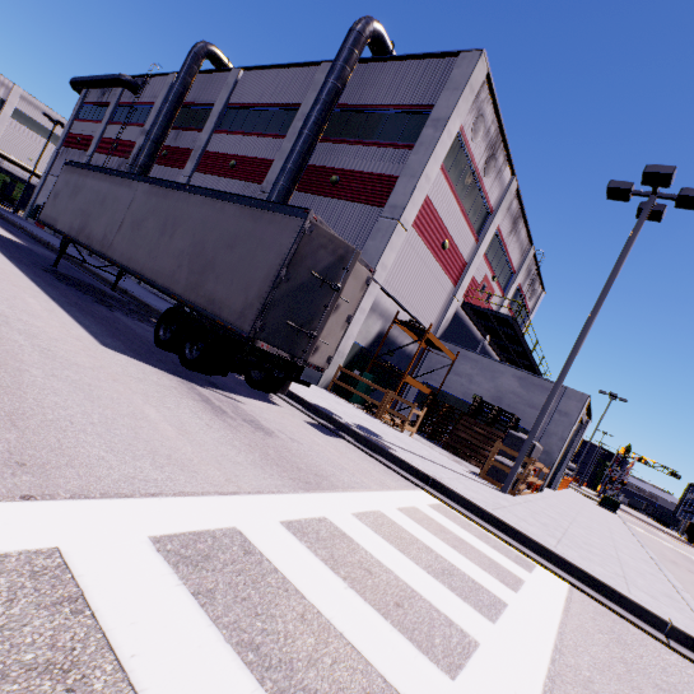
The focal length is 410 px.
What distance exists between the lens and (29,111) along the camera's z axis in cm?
5640

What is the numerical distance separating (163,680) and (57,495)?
150cm

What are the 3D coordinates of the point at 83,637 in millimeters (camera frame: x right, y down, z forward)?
(-1203, 1328, 1769)

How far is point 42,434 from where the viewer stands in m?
3.28

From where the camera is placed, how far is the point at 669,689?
446cm

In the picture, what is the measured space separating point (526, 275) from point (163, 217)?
1118 inches

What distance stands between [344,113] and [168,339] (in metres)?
16.3

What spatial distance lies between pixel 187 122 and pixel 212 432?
29.6 meters

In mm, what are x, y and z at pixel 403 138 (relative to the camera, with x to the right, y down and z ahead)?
(2425, -9015, 18174)

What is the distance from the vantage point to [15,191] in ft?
156

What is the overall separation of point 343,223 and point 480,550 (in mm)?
15114

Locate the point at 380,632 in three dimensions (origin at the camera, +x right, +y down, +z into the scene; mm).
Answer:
(244, 2091, 2899)

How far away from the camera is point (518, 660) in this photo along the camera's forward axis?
3.48 m

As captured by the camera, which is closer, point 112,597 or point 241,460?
point 112,597

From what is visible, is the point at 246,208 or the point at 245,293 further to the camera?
the point at 246,208

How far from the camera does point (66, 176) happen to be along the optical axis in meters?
16.5

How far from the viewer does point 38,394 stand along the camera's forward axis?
399 cm

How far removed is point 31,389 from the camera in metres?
4.02

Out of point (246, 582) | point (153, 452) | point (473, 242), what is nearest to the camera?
point (246, 582)

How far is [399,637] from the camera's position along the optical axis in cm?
295

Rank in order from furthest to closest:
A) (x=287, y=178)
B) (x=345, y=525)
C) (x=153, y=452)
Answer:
(x=287, y=178) > (x=345, y=525) > (x=153, y=452)

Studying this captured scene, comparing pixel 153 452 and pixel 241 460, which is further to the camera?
pixel 241 460

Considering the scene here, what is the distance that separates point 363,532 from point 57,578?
10.5 feet
